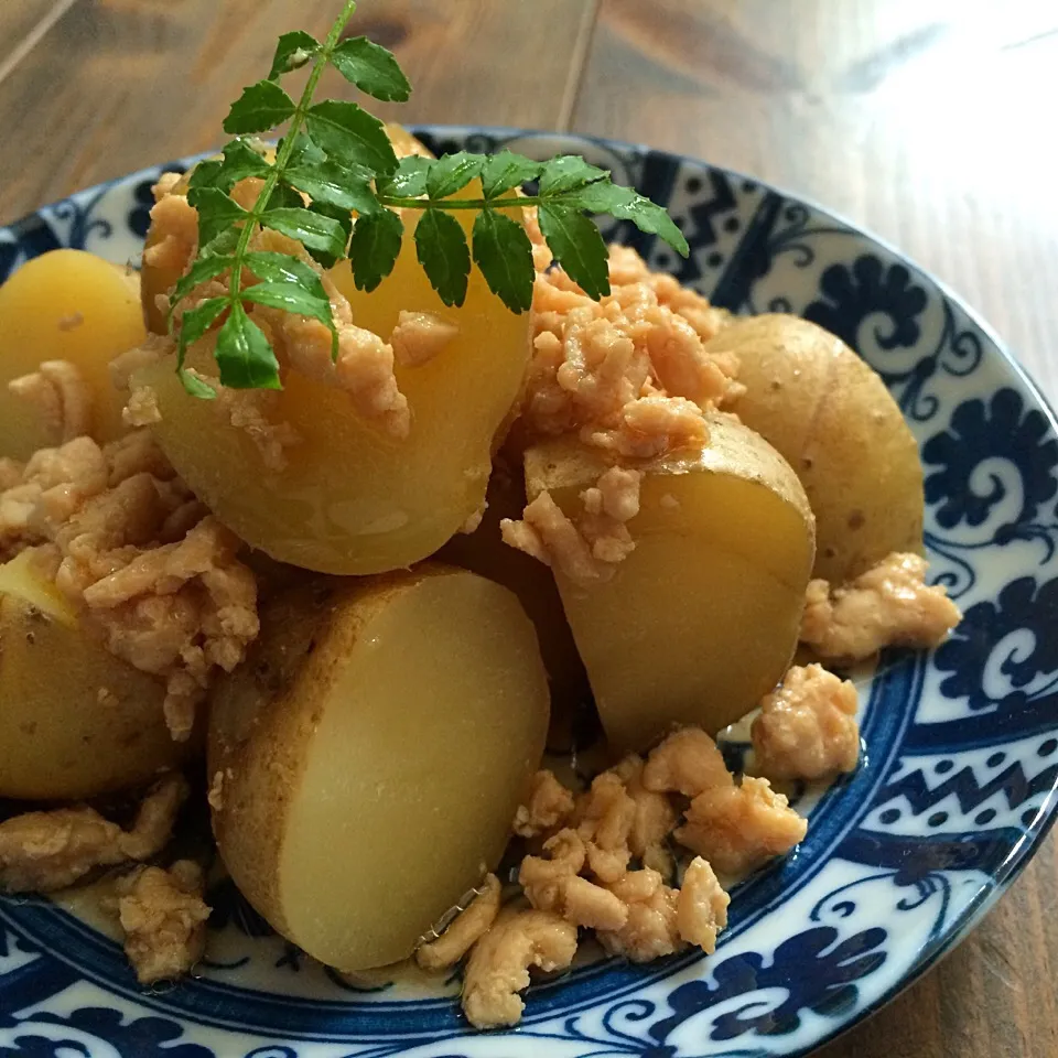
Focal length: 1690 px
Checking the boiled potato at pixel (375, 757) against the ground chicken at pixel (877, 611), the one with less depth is the boiled potato.
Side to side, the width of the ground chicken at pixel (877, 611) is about 12 mm.
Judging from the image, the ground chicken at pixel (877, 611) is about 22 mm long.
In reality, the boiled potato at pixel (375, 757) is 40 mm wide.
